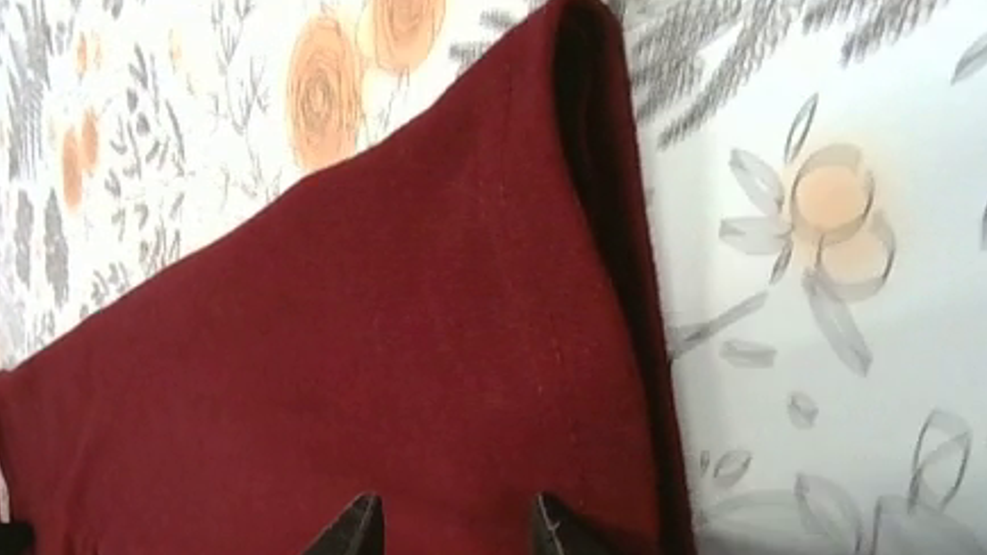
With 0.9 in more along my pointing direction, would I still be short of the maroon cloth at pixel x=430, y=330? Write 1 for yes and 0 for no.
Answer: 1
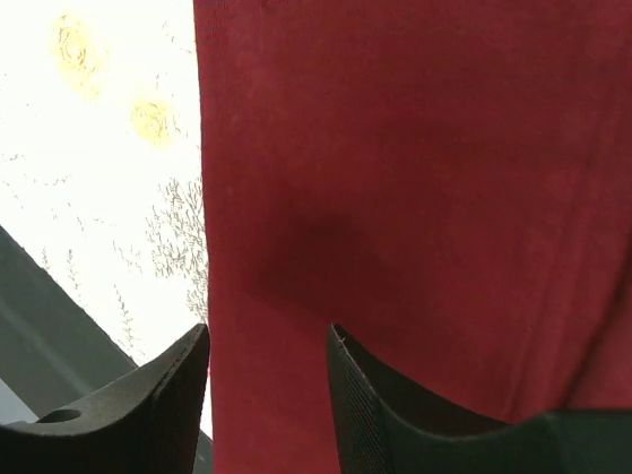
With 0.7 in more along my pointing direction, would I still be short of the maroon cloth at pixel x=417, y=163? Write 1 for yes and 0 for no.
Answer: 1
